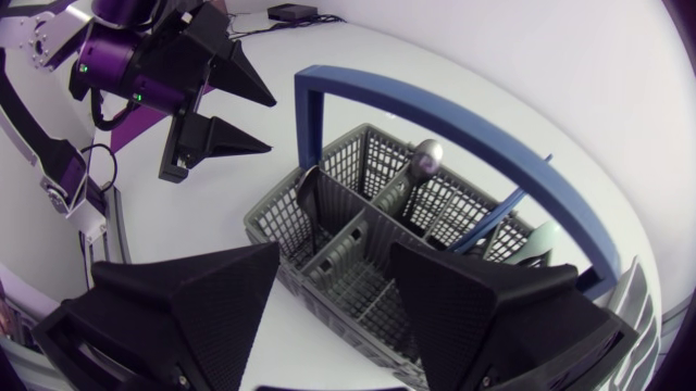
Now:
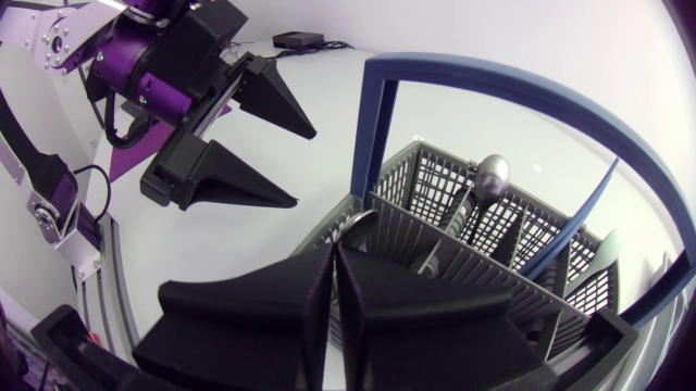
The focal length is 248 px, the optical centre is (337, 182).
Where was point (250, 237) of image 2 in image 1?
[233, 199]
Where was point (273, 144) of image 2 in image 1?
[258, 117]
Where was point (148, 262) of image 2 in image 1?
[147, 223]
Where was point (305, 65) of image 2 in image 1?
[297, 38]
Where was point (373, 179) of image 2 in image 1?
[317, 157]
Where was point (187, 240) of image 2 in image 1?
[180, 203]
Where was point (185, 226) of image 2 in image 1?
[179, 191]
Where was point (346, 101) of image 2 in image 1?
hidden
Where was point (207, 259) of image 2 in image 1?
[196, 218]
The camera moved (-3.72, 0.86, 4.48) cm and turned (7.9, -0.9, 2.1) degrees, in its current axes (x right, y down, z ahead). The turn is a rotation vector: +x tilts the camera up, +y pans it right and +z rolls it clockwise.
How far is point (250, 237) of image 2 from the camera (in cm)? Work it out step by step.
Match in image 1: (233, 199)
Lens distortion: too large to triangulate
Depth by eye: about 27.9 cm
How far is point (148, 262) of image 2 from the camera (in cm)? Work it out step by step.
Match in image 1: (147, 223)
Lens distortion: too large to triangulate
Depth by eye: about 24.8 cm
